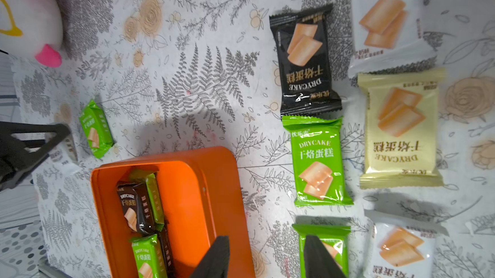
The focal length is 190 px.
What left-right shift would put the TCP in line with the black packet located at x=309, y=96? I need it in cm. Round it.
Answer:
right 4
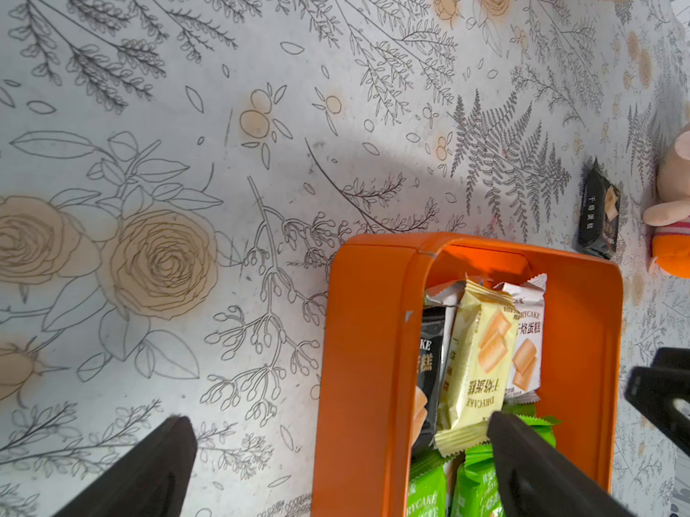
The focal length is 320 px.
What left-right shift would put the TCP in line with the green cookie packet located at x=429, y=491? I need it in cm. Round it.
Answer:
right 5
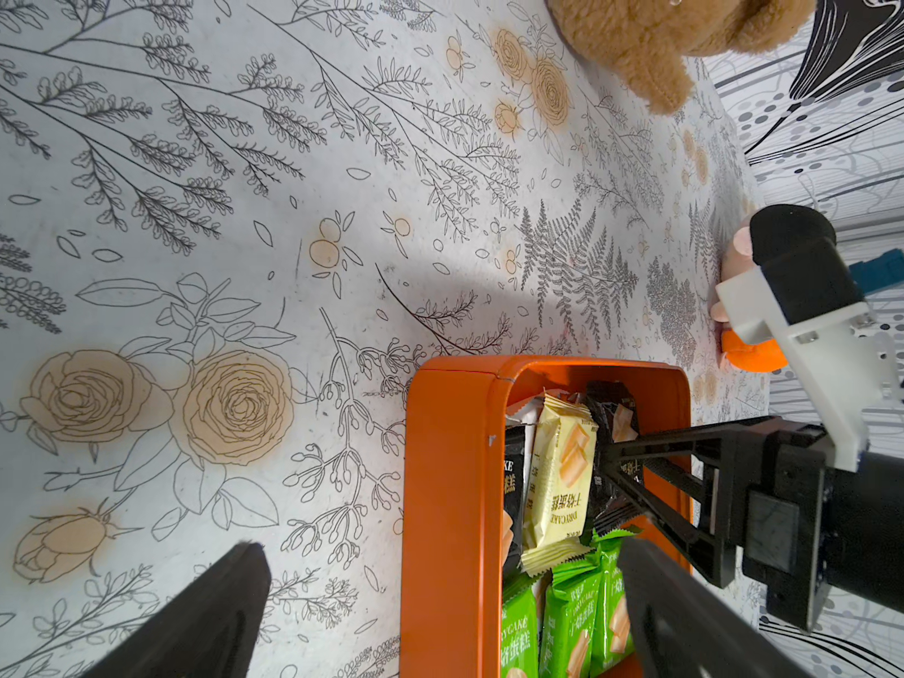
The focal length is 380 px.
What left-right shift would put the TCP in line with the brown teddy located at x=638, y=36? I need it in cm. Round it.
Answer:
right 13
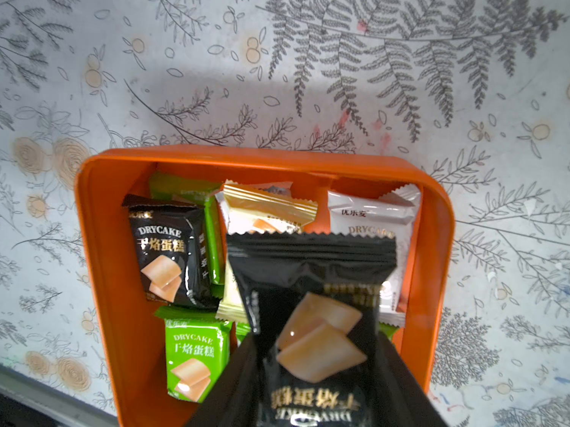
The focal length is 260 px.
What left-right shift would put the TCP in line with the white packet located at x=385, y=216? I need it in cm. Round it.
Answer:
right 4
